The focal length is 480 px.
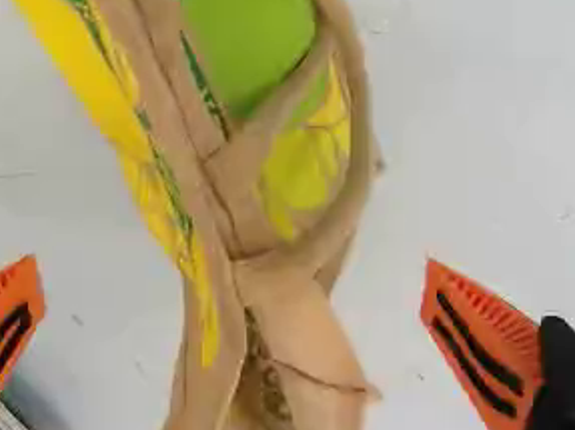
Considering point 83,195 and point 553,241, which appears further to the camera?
point 553,241

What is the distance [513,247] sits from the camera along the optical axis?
572mm

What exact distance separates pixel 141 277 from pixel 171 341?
97mm

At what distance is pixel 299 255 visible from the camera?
0.22 metres

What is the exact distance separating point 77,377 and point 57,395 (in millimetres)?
42

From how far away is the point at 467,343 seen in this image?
160 millimetres

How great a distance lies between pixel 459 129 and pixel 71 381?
0.55 m

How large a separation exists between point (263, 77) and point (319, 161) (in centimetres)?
10.3

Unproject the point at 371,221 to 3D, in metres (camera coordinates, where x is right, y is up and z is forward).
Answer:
(0.089, -0.005, 0.540)

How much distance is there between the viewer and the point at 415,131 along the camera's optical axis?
19.58 inches

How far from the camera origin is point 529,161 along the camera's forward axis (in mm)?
527

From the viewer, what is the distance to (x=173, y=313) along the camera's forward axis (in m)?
0.57

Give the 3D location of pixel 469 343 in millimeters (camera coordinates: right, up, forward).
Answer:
(55, -39, 159)

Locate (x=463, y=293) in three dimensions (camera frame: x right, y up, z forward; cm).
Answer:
(5.5, -2.4, 16.4)

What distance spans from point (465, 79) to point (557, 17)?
9.7 cm

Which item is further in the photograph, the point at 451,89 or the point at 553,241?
the point at 553,241

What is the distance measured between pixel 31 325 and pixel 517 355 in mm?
156

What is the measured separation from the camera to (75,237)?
51.1 cm

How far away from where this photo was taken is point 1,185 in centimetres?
47.5

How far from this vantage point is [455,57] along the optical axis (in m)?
0.47
